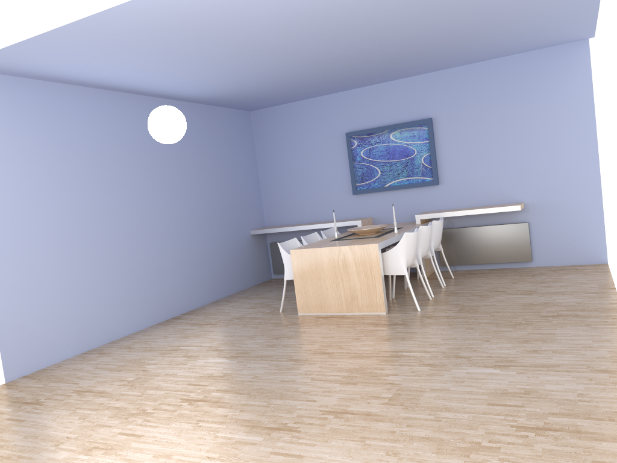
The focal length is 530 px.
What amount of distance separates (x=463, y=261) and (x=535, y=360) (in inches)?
145

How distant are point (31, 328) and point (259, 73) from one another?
350cm

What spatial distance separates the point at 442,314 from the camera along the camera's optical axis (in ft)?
16.7

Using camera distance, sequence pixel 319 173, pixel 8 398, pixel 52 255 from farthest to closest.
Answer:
pixel 319 173, pixel 52 255, pixel 8 398

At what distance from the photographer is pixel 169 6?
3693mm

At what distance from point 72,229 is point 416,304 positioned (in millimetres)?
3515

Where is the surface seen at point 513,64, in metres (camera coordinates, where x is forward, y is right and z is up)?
(6.71, 2.57, 2.10)

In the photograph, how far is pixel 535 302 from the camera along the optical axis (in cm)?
510

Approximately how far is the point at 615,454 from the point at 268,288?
5.76 metres

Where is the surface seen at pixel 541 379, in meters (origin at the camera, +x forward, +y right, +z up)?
(3.26, 1.42, -0.90)

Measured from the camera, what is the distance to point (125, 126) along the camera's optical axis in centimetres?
607

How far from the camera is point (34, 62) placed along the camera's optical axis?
15.0 ft

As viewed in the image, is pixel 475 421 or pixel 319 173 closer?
pixel 475 421

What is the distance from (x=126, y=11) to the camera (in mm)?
3683

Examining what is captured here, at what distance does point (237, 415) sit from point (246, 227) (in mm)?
5000

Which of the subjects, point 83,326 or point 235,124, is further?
point 235,124

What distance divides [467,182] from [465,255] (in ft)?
3.20

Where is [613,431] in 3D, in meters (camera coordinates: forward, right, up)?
(2.54, 1.45, -0.95)

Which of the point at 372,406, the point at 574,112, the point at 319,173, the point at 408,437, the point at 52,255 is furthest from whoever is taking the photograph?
the point at 319,173

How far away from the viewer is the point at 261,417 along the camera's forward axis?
3.21 meters

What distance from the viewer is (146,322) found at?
614 cm

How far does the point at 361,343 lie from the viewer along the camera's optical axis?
4.48 m

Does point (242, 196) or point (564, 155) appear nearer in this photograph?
point (564, 155)
